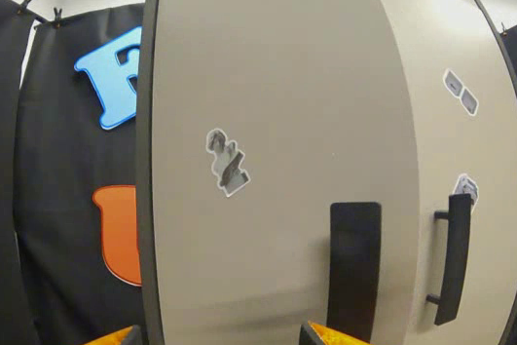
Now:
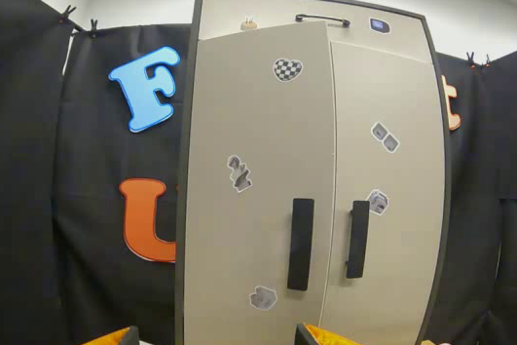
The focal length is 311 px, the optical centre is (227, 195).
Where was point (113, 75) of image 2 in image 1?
[79, 65]
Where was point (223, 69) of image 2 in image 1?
[194, 2]
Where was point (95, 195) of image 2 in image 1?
[66, 209]
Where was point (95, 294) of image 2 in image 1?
[79, 327]
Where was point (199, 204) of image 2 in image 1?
[168, 218]
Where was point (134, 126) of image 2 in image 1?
[106, 122]
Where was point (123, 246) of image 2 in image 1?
[103, 268]
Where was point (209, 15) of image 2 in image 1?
out of view
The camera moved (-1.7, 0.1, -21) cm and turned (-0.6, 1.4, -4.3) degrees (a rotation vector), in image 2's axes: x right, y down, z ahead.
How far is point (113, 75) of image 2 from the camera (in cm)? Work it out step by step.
Match in image 1: (79, 65)
Lens distortion: too large to triangulate
Depth ~ 97.2 cm
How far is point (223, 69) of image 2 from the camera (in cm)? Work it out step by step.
Match in image 1: (194, 2)
Lens distortion: too large to triangulate
Depth ~ 47.6 cm
